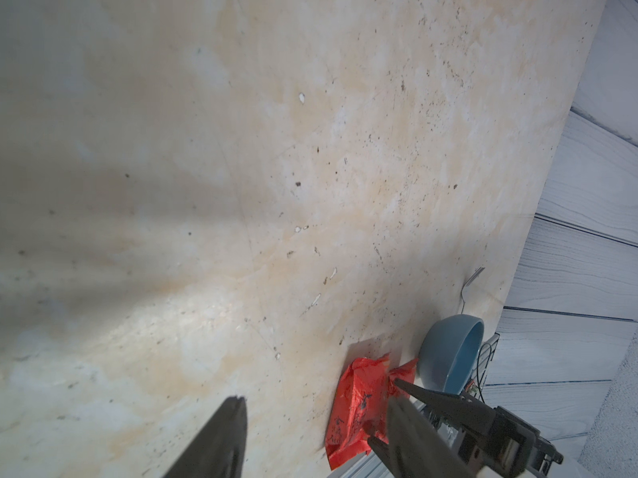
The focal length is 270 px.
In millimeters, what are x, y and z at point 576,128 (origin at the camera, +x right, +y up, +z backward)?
(525, 211, -580)

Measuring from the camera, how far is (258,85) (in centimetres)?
12.2

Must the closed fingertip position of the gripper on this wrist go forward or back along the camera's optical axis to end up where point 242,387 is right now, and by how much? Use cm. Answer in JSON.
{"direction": "forward", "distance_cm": 6.3}

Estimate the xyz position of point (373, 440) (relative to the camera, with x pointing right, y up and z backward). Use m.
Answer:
(0.049, -0.172, -0.237)

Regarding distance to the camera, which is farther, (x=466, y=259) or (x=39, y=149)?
(x=466, y=259)

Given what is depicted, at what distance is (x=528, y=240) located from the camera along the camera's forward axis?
2.091 feet

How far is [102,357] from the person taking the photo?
0.102 meters

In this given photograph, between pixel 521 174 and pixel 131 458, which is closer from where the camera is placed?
pixel 131 458

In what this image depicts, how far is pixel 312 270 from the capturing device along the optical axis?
0.566 feet

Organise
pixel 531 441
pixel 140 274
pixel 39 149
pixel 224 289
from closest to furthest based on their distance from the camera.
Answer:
pixel 39 149, pixel 140 274, pixel 224 289, pixel 531 441

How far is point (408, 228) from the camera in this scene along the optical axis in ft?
0.800

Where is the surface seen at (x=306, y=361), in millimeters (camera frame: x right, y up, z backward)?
(-9, -84, -191)

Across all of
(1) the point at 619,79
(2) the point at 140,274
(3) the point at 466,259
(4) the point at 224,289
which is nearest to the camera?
(2) the point at 140,274

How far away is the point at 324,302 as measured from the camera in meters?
0.189

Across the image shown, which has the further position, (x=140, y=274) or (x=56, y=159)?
(x=140, y=274)

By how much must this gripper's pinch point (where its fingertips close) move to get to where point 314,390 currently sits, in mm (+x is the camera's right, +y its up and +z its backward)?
(0, -57, -114)

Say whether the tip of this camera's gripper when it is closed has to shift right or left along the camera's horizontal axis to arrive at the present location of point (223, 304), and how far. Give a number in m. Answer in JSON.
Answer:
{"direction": "left", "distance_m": 0.046}

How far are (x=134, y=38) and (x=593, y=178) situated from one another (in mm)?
778

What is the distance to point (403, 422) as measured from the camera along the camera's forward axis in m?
0.070

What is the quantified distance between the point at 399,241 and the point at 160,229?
19.0 centimetres

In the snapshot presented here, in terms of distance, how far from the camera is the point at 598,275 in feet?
1.861

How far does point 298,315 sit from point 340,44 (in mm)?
148

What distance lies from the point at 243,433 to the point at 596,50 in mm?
839

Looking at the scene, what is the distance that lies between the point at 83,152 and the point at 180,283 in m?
0.057

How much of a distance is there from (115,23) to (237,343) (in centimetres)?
13.4

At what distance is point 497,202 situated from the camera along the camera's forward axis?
0.403 metres

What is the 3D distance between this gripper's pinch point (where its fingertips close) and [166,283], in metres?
0.076
